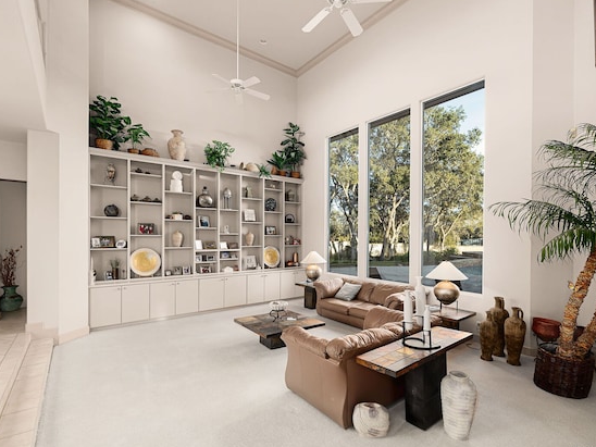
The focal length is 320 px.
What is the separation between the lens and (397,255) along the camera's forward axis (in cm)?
576

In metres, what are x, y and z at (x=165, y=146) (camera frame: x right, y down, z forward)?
(-2.57, -1.52, 6.50)

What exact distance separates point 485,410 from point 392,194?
3829mm

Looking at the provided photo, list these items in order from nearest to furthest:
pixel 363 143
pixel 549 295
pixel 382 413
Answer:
pixel 382 413
pixel 549 295
pixel 363 143

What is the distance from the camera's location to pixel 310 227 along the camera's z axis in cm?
766

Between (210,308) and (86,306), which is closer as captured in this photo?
(86,306)

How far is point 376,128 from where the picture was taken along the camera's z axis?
619 cm

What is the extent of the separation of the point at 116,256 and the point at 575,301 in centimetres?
648

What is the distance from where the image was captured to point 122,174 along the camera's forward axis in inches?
231

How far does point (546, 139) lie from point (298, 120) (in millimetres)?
5614

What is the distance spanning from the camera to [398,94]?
5629mm

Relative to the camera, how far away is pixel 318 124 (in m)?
7.55

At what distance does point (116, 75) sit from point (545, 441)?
300 inches

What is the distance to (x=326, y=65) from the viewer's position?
289 inches

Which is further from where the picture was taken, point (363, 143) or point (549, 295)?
point (363, 143)

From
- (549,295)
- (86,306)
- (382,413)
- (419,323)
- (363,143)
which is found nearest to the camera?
(382,413)

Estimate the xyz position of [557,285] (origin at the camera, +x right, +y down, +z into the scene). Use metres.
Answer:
(3.19, 0.76, 3.79)

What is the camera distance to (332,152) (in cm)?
727

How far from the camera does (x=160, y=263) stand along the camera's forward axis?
607 cm

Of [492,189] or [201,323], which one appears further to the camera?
[201,323]

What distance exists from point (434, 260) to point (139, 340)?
461 centimetres

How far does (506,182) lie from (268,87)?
228 inches

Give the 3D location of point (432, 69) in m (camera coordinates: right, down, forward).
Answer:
(2.18, -2.49, 5.09)
